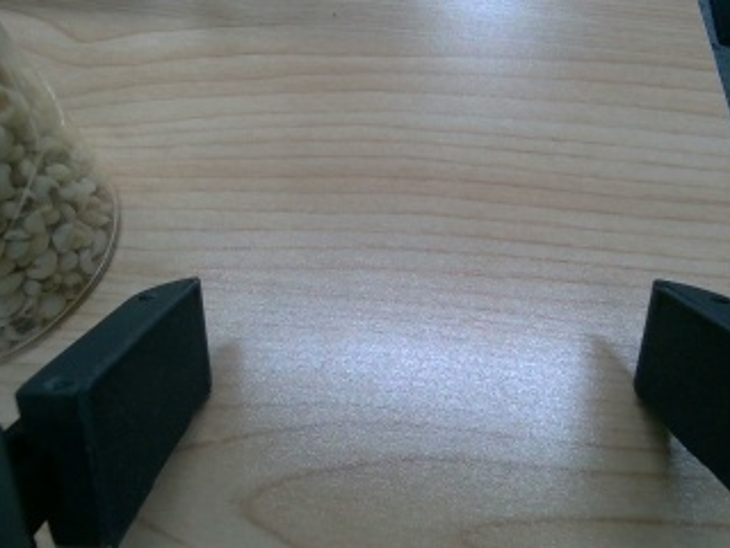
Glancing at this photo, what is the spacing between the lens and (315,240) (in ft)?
0.38

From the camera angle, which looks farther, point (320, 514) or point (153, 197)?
point (153, 197)

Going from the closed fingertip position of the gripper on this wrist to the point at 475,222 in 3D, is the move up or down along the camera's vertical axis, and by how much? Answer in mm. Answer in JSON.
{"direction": "up", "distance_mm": 21}

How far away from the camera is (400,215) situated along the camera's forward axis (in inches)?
4.67

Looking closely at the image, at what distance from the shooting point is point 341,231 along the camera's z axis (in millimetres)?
117

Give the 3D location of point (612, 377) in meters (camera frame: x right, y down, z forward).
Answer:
(0.050, 0.021, 0.099)

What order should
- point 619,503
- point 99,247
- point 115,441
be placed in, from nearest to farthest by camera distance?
point 115,441, point 619,503, point 99,247

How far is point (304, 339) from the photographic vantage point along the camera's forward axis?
10.5 cm

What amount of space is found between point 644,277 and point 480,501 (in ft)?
0.20

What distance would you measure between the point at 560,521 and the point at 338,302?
0.195 ft

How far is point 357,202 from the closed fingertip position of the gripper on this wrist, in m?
0.03

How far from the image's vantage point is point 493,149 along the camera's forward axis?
0.418 feet

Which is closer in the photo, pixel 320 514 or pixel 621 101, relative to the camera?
pixel 320 514

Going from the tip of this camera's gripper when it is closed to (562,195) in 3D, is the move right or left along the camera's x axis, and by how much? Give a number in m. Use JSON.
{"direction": "right", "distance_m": 0.037}

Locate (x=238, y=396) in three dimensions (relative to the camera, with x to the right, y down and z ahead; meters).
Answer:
(-0.025, 0.024, 0.099)

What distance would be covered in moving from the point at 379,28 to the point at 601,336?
11.0 cm

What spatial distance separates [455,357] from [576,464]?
0.098 ft

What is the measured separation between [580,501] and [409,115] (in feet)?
0.33

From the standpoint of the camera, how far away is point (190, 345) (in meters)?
0.08

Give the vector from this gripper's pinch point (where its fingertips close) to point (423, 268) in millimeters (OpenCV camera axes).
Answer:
(2, -10, 0)

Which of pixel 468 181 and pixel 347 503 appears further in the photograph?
pixel 468 181

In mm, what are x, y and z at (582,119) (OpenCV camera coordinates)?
(59, -42, 132)

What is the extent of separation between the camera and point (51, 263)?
0.10m

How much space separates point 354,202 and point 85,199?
0.06m

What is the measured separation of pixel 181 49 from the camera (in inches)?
5.87

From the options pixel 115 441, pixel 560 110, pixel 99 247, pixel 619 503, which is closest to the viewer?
pixel 115 441

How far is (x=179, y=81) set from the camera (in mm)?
142
